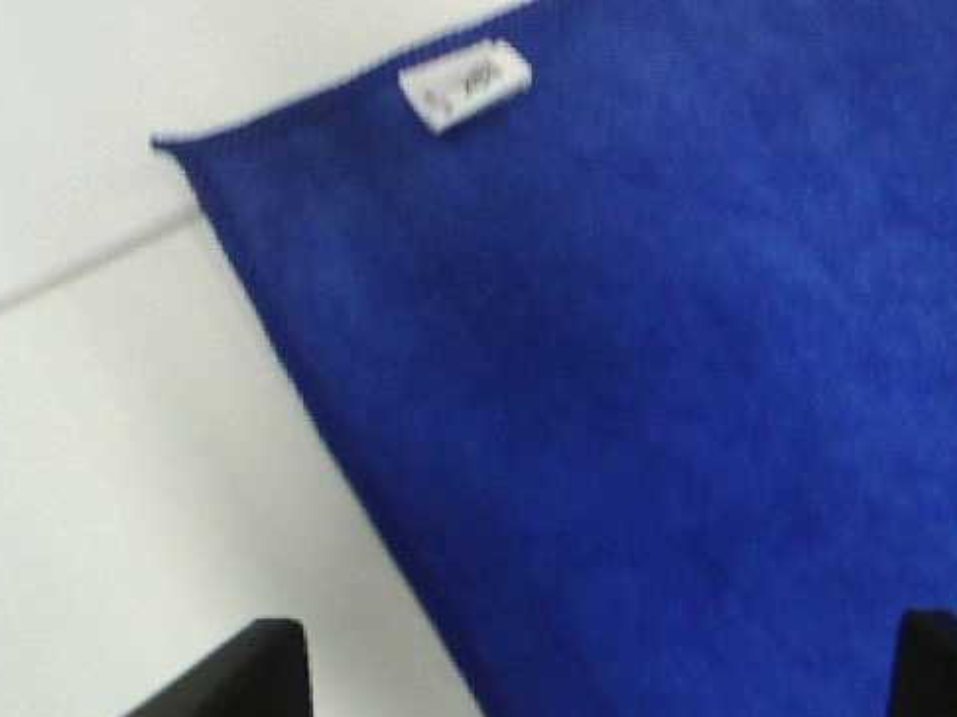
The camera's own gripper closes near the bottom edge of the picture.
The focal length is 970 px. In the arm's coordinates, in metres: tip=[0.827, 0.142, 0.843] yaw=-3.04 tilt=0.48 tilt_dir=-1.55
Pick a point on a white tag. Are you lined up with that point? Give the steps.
White tag: pixel (469, 79)
Where the gripper would land: (567, 615)
Offset right in the image: about -0.027 m
Offset up in the image: about 0.133 m
Image right, in the arm's axes = (cos(yaw), sin(yaw)) = (cos(-3.04), sin(-3.04)) = (-0.995, -0.101)
Image up, in the arm's axes = (-sin(yaw), cos(yaw)) = (0.101, -0.995)
Move = offset right * image right + offset up * image up = -0.027 * (-0.995, -0.101) + 0.133 * (0.101, -0.995) = (0.040, -0.130) m
New position = tip + move = (0.827, 0.142) + (0.040, -0.130) = (0.867, 0.012) m
Length of the move = sqrt(0.040^2 + (-0.130)^2) = 0.136 m
Lined up (within 0.02 m)? 0.136 >= 0.02, so no
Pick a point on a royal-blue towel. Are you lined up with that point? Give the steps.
Royal-blue towel: pixel (802, 324)
Where the gripper would land: (567, 615)
Offset right in the image: about 0.059 m
Offset up in the image: about 0.072 m
Image right, in the arm's axes = (cos(yaw), sin(yaw)) = (cos(-3.04), sin(-3.04)) = (-0.995, -0.101)
Image up, in the arm's axes = (-sin(yaw), cos(yaw)) = (0.101, -0.995)
Move = offset right * image right + offset up * image up = 0.059 * (-0.995, -0.101) + 0.072 * (0.101, -0.995) = (-0.051, -0.078) m
New position = tip + move = (0.827, 0.142) + (-0.051, -0.078) = (0.776, 0.064) m
Length of the move = sqrt((-0.051)^2 + (-0.078)^2) = 0.093 m
Lined up (within 0.02 m)? 0.093 >= 0.02, so no
